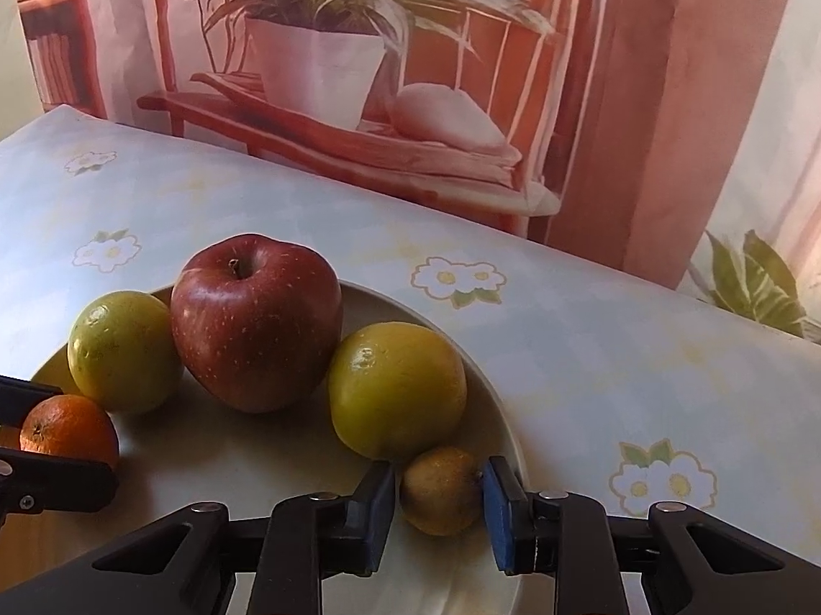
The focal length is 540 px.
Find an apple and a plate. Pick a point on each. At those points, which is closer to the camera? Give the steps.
Apple: pixel (257, 306), depth ≈ 16.1 cm
Plate: pixel (189, 452), depth ≈ 18.3 cm
Depths: 16.1 < 18.3
Answer: apple
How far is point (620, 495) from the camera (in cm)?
19.0
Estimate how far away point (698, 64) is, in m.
0.278
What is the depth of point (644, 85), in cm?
30.4
